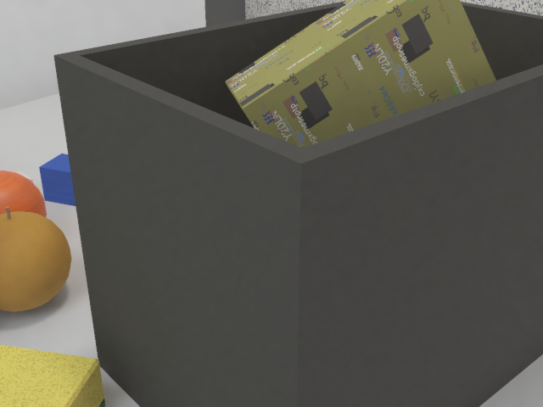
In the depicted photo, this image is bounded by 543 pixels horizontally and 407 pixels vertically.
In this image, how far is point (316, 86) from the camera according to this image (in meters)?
0.368

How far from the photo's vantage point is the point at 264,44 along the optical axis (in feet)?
1.553

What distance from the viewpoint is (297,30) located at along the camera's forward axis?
19.26 inches

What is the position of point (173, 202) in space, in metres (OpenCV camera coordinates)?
(-0.047, -0.001, 0.335)

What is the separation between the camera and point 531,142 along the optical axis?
37.0cm

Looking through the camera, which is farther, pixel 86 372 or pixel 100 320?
pixel 100 320

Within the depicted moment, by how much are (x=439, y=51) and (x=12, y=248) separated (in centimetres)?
32.9

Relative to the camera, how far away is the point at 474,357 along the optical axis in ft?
1.370

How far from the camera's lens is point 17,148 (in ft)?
2.755

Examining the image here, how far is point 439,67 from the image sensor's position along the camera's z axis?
1.239 feet

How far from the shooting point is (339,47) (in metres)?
0.362

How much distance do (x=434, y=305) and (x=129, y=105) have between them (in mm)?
185

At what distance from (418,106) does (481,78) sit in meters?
0.039

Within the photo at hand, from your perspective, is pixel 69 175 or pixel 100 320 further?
pixel 69 175

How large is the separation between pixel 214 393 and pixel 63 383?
0.350 feet

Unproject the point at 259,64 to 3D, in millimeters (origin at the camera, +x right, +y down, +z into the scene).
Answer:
(-7, -83, 411)
